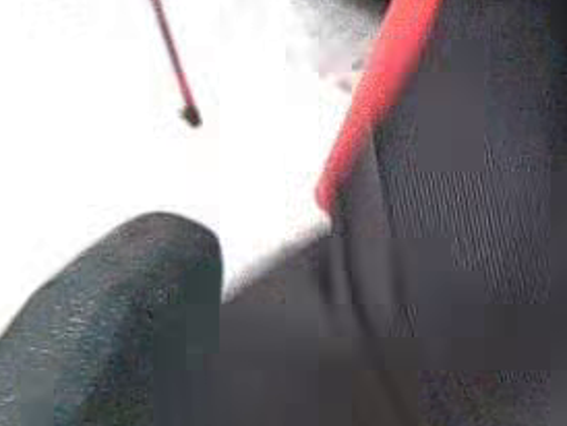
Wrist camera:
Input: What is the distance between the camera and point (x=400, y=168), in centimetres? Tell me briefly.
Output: From the lens, point (x=400, y=168) is about 17.5 cm away.
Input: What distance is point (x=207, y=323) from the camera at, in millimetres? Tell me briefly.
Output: Point (x=207, y=323) sits 100 mm from the camera.
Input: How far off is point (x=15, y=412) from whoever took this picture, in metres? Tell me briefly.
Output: Point (x=15, y=412) lies at roughly 0.065 m from the camera.
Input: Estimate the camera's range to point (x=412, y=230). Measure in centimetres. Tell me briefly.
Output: In camera coordinates, point (x=412, y=230) has a depth of 17.6 cm.
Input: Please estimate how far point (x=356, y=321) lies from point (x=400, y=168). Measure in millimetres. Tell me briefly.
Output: A string stretched from point (x=356, y=321) to point (x=400, y=168) would measure 35 mm.
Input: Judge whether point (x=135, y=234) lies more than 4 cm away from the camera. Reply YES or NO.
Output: YES
